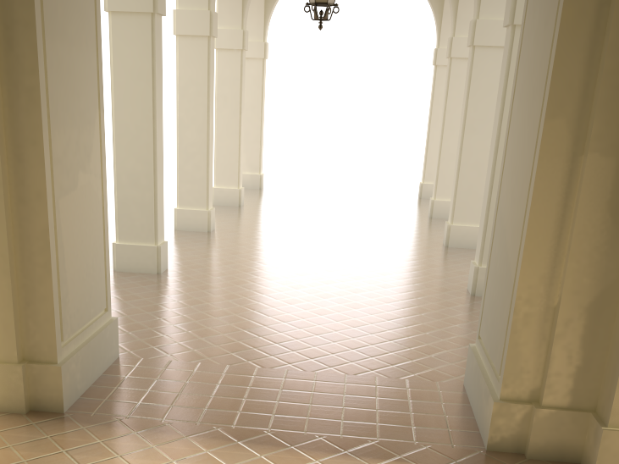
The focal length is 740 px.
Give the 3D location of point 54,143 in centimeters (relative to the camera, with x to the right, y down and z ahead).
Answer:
(-198, -68, 590)

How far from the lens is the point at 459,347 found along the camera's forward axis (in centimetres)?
842

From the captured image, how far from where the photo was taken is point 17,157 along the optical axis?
5725mm

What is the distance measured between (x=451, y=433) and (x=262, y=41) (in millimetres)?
17412

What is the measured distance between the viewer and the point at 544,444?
223 inches

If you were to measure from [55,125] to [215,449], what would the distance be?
280 centimetres

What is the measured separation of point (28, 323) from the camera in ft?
19.5

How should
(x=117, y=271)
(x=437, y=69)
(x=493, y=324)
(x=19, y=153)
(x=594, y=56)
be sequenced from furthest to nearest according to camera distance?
1. (x=437, y=69)
2. (x=117, y=271)
3. (x=493, y=324)
4. (x=19, y=153)
5. (x=594, y=56)

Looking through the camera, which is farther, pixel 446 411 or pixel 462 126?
pixel 462 126

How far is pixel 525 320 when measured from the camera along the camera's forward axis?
18.5ft

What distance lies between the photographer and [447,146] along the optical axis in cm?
1818

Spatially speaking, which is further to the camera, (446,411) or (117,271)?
(117,271)

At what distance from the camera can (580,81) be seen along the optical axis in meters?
5.37

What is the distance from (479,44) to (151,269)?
282 inches

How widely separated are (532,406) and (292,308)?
14.5ft

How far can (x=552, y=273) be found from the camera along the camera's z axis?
5581 millimetres

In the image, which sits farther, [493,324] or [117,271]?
[117,271]

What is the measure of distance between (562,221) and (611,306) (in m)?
0.72

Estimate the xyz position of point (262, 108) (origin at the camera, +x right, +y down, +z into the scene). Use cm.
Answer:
(-138, -344, 2219)

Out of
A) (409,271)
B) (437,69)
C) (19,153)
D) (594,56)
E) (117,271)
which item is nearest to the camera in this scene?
(594,56)

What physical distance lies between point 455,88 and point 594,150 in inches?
511

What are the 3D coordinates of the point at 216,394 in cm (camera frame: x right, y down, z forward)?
(-85, 147, 660)

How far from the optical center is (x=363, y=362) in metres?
7.71
